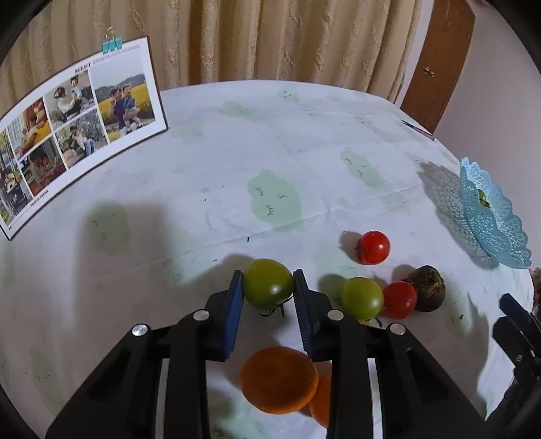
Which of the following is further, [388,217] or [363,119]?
[363,119]

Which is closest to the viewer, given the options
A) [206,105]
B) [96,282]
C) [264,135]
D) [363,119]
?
[96,282]

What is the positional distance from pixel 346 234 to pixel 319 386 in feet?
0.39

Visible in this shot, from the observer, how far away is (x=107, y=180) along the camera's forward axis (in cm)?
17.6

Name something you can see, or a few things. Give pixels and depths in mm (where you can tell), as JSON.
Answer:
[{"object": "green tomato", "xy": [267, 283], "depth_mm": 111}, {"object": "wooden door", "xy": [439, 64]}, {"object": "dark brown fruit", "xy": [426, 287], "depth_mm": 118}, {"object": "table", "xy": [236, 142], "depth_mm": 226}, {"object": "photo calendar", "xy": [78, 128]}]

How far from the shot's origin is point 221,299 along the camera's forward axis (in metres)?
0.09

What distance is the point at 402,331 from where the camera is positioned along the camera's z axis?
60 millimetres

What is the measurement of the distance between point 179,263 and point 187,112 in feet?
0.79

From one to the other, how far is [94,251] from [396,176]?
13.36 inches

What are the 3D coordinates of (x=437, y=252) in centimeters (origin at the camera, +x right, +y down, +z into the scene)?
(17.8, 3.1, 16.4)

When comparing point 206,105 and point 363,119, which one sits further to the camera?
point 363,119

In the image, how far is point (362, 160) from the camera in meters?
0.24

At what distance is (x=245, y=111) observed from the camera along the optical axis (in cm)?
27.8

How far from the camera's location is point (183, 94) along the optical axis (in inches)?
10.88

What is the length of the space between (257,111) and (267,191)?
0.17 m

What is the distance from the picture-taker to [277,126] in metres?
0.26

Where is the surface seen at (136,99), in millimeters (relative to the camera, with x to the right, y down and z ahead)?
(-162, -153, 185)

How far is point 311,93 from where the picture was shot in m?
0.35
